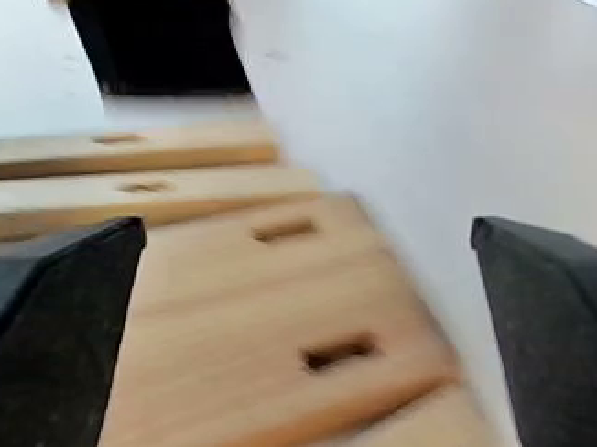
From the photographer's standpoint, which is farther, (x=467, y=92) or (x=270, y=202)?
(x=467, y=92)

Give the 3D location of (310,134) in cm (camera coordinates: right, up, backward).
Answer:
(0.9, 6.8, -42.4)

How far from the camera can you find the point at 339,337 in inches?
10.34

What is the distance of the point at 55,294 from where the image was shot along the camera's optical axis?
0.247 feet

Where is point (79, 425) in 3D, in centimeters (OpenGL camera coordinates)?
(-3.1, -2.9, -8.3)

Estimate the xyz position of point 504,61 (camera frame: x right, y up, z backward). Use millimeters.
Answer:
(194, 153, -510)

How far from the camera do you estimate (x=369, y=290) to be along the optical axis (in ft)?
0.929

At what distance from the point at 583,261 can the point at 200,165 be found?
0.328m

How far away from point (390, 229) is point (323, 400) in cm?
13.7

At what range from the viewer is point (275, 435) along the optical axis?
0.755 ft

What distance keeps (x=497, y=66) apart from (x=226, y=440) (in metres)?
0.419

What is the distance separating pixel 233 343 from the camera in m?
0.262

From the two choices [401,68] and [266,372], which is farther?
[401,68]

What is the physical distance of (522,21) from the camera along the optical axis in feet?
1.894

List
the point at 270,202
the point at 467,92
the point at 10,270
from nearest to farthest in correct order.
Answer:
1. the point at 10,270
2. the point at 270,202
3. the point at 467,92

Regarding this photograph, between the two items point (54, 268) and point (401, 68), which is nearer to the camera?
point (54, 268)

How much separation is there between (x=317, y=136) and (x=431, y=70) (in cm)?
15.0

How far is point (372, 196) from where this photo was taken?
1.208 feet

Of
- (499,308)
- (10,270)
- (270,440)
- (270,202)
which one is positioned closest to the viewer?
(10,270)

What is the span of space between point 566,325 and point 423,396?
7.35 inches

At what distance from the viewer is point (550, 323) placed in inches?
2.93

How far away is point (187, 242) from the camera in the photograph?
1.015 feet

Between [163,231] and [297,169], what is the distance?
95mm
